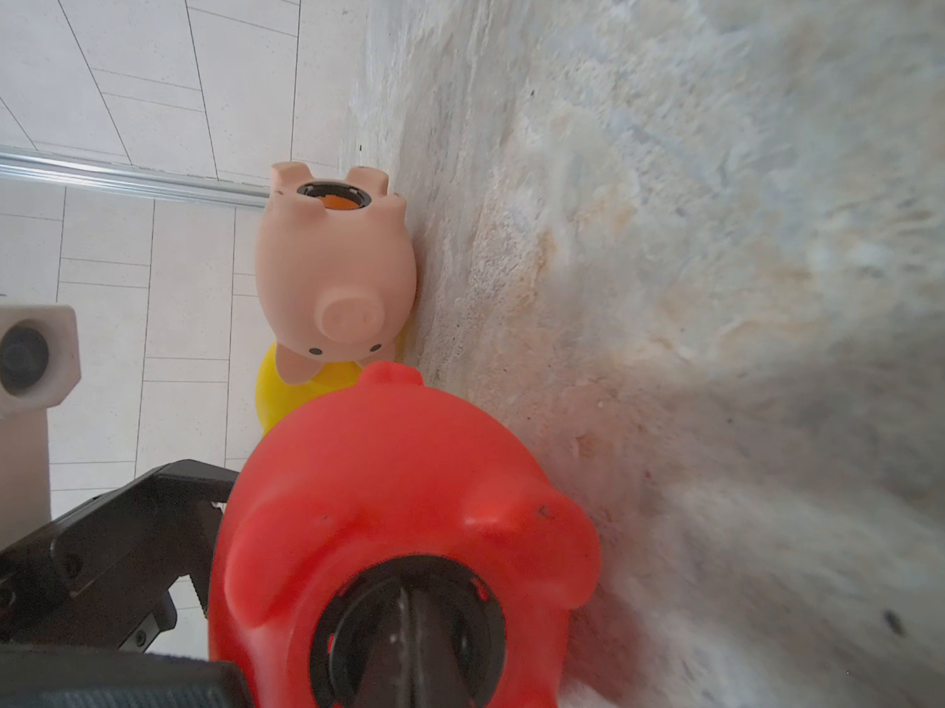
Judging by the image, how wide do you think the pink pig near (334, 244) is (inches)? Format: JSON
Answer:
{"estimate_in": 3.6}
